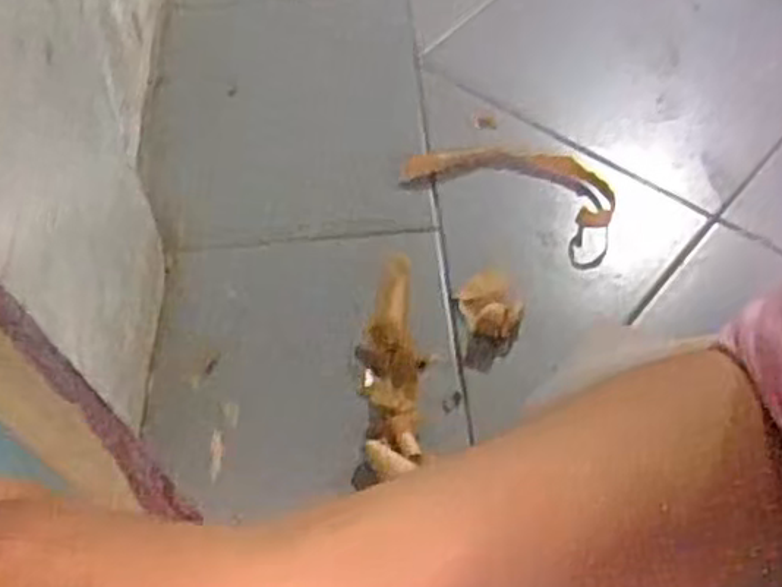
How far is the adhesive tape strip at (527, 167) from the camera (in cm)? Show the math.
Edges: (410, 155), (607, 250)
Real size ≈ 22.8 cm
Apparent size = √((607 − 410)² + (250 − 155)²) = 219 px
Focal length ≈ 990 px
Distance = focal length × real size / apparent size = 990 × 22.8 / 219 = 103.1 cm
